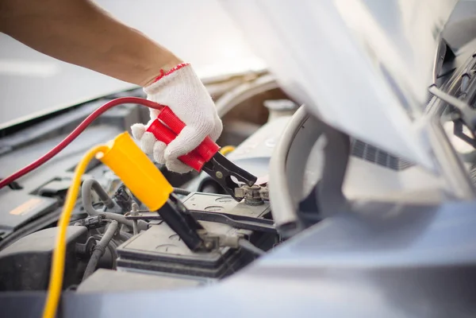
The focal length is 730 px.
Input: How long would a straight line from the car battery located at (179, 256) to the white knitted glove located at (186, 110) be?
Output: Approx. 0.247 metres
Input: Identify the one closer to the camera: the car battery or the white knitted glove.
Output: The car battery
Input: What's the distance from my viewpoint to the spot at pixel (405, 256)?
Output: Approx. 0.697 metres
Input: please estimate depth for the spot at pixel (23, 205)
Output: Approx. 1.140 metres
